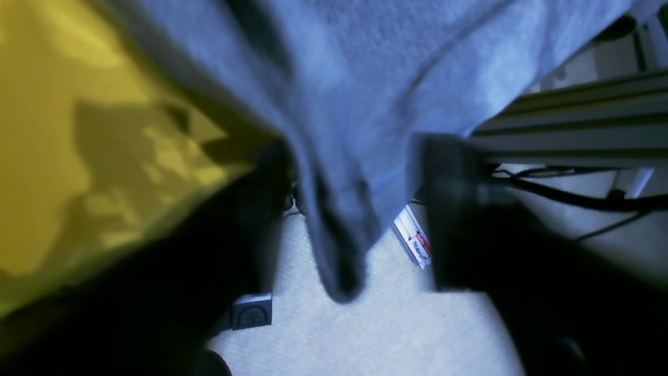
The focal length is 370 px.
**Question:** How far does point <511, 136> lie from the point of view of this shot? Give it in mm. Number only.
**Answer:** 383

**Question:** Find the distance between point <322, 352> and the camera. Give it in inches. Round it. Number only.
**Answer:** 38

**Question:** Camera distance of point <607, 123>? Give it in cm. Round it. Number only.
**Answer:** 29

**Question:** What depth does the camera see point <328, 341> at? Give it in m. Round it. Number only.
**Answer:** 0.98

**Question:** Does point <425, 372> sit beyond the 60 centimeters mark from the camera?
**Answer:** Yep.

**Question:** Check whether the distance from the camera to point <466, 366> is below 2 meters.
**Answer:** Yep.

